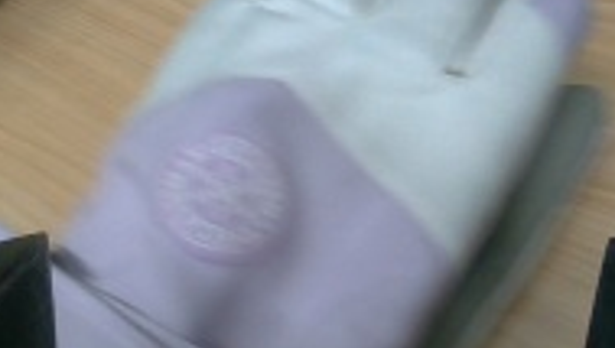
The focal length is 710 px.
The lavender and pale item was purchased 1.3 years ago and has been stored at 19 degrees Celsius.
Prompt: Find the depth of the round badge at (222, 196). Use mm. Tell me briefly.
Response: 161 mm or so.

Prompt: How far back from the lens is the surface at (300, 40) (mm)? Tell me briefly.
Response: I'd estimate 191 mm.

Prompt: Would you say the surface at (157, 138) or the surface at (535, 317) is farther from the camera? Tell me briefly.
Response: The surface at (535, 317) is further.

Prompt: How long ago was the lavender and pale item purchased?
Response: 1.3 years ago

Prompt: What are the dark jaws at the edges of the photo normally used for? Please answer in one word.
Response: Gripping

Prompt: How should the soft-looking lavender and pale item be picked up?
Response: It should be grasped gently by a fold or an edge, as it may bend when lifted.

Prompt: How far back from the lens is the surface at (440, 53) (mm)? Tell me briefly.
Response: 187 mm, roughly.

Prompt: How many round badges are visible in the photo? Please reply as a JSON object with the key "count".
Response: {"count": 1}

